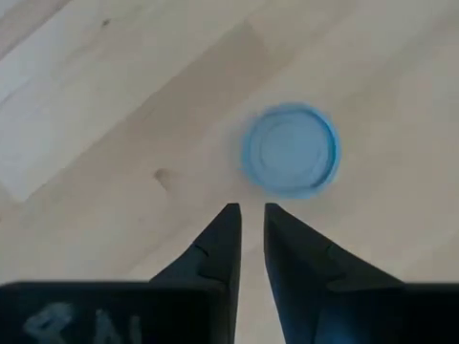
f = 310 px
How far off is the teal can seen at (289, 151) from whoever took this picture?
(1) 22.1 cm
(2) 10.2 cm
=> 1
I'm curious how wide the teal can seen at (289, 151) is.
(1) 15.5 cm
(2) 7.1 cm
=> 2
